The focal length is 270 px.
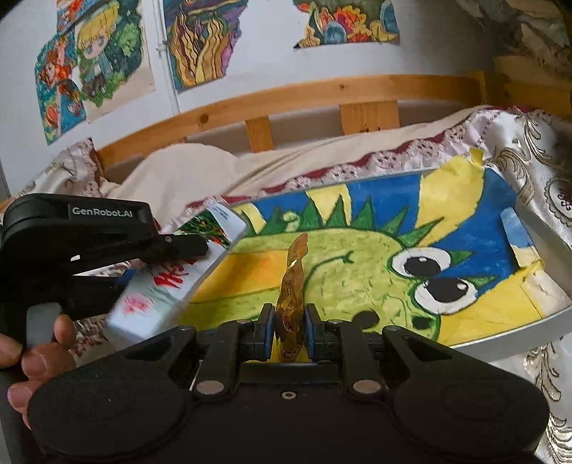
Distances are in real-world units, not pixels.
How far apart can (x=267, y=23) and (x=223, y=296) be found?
0.543 m

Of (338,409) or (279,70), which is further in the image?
(279,70)

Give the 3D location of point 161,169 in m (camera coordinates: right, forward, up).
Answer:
(-0.240, 0.449, 0.147)

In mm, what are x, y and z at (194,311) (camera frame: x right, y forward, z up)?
(-92, 243, -62)

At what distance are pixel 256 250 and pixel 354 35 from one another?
48.9 centimetres

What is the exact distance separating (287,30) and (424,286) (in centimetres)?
54.8

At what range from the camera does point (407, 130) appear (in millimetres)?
392

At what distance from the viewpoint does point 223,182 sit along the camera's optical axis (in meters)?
0.426

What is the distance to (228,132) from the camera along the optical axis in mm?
490

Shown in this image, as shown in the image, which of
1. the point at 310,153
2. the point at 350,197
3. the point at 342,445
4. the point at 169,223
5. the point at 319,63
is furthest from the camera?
the point at 319,63

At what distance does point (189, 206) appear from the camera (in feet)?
1.262

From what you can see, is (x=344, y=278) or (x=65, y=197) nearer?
(x=65, y=197)

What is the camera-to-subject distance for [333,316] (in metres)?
0.191

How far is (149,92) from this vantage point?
49.8 cm

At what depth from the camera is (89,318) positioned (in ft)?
0.801

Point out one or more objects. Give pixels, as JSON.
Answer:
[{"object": "tray", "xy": [547, 321]}, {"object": "gold wrapper", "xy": [291, 285]}]

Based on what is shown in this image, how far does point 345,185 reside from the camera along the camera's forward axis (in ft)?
1.082

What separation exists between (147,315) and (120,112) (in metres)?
0.644
